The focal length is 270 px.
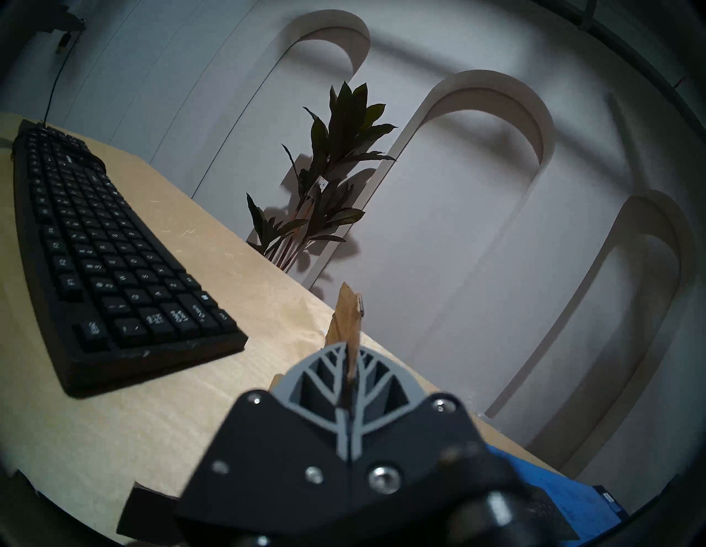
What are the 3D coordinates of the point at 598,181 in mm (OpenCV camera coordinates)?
(1395, -509, 1248)

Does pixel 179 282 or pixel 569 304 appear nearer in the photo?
pixel 179 282

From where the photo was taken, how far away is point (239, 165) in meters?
2.026

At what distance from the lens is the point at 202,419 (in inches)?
5.41

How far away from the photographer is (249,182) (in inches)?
78.58

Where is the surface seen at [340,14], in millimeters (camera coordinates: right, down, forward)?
(-65, -1904, 1682)

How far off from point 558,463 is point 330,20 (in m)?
3.543

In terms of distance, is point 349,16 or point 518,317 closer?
point 518,317

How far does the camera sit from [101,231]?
18.1 cm

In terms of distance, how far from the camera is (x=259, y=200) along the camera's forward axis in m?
1.966

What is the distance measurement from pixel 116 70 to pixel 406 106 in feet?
6.310

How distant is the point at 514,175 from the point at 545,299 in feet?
2.533

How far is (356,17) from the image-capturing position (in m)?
1.628

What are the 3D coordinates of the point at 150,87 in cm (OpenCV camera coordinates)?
(-145.3, -134.9, 161.6)

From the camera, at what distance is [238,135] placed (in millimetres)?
2033

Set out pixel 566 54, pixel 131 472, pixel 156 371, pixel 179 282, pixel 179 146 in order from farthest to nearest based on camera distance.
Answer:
pixel 179 146, pixel 566 54, pixel 179 282, pixel 156 371, pixel 131 472

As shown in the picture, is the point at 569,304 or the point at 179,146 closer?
the point at 569,304

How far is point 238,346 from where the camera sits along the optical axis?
0.680ft

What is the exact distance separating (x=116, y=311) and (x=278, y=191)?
1.709 meters

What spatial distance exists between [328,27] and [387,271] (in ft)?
6.511

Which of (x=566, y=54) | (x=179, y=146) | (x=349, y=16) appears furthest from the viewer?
(x=179, y=146)

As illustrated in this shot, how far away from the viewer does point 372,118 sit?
4.248 ft

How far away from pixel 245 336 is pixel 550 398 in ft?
6.387
